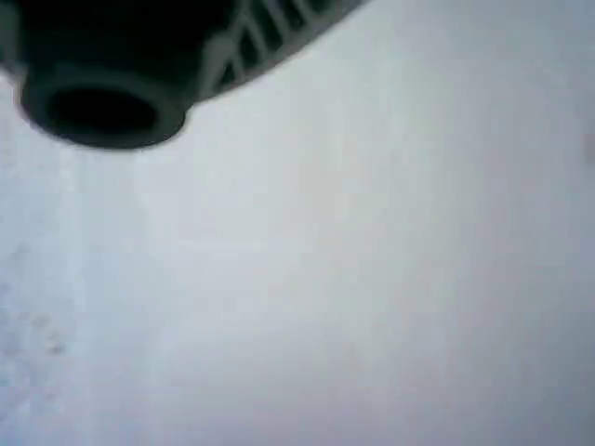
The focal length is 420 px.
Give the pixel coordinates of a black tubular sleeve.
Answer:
(103, 111)

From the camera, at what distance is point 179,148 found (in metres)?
0.232

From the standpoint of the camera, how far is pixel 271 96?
0.728 feet

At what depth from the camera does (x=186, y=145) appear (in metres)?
0.231
